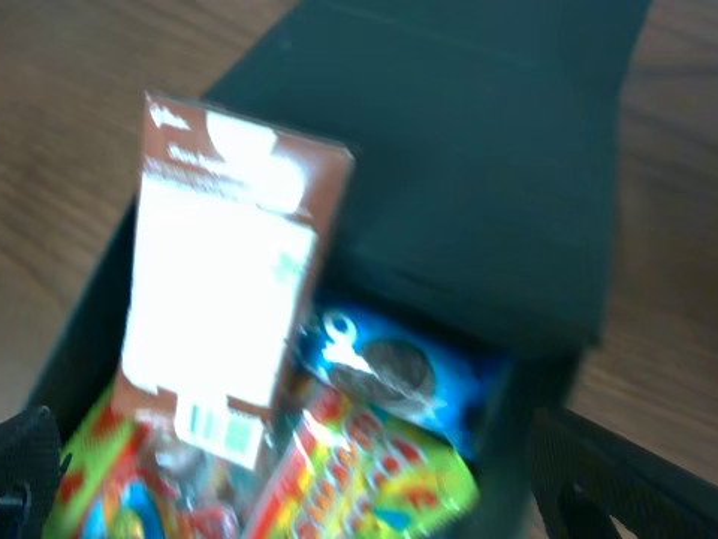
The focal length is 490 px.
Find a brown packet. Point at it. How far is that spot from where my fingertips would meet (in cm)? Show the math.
Where the fingertips would meet: at (286, 445), depth ≈ 9.5 cm
Brown packet: at (243, 178), depth ≈ 16.6 cm
Forward = object depth − fingertip depth = 16.6 − 9.5 = 7.1 cm
Right of the fingertips ≈ -1.5 cm
Down from the fingertips ≈ -6.5 cm
Distance = √(forward² + right² + down²) = √(7.1² + (-1.5)² + (-6.5)²) = 9.7 cm
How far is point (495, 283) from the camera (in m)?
0.192
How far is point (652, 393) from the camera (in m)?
0.242
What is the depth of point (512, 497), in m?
0.192
